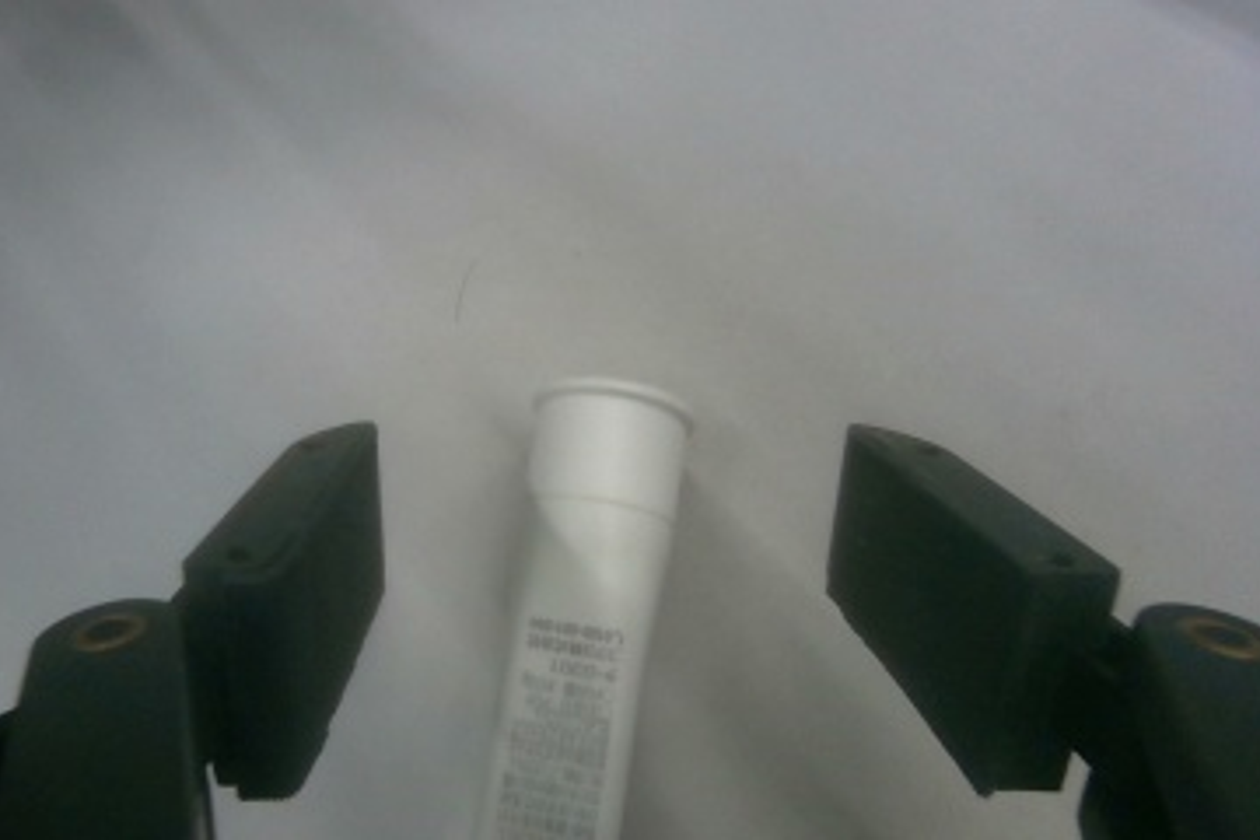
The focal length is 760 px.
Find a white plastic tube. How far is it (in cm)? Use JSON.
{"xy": [614, 425], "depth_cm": 11.4}
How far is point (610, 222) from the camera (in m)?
0.156
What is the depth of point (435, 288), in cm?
15.4
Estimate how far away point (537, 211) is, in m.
0.159
